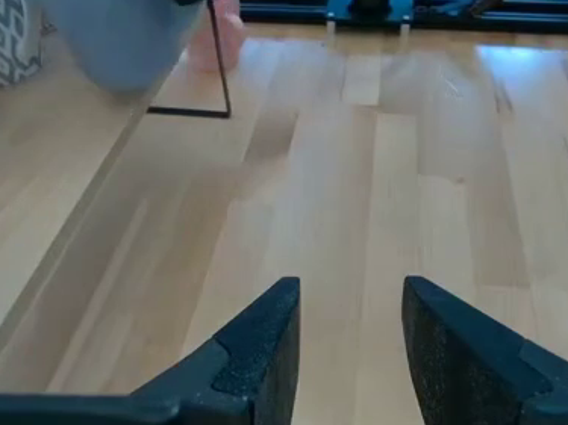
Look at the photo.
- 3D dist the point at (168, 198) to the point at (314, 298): 19.2 cm.
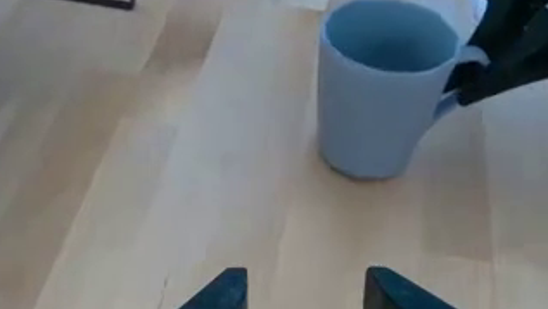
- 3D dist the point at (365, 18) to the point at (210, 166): 15.2 cm.
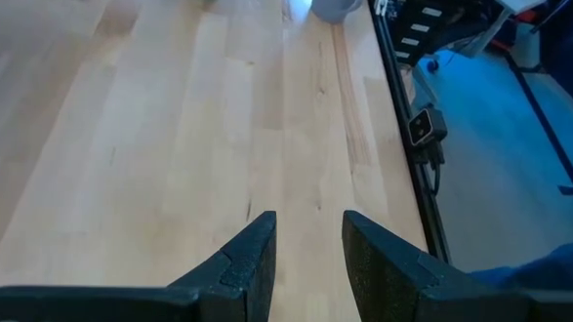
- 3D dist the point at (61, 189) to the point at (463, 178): 169.9 cm.
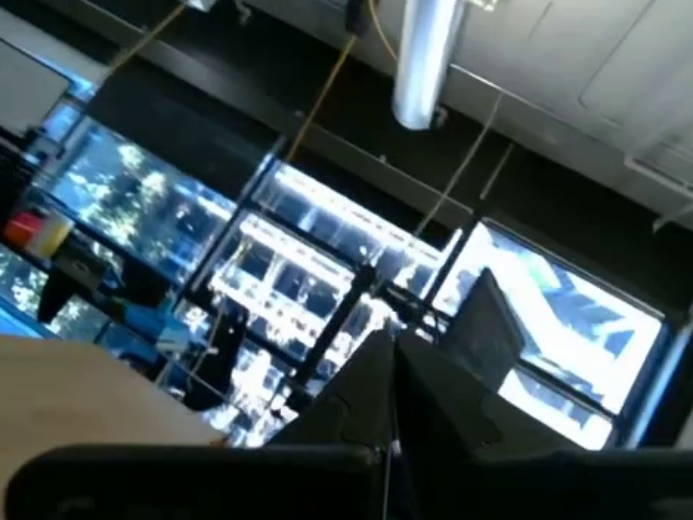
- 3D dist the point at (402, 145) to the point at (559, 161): 101.7 cm.
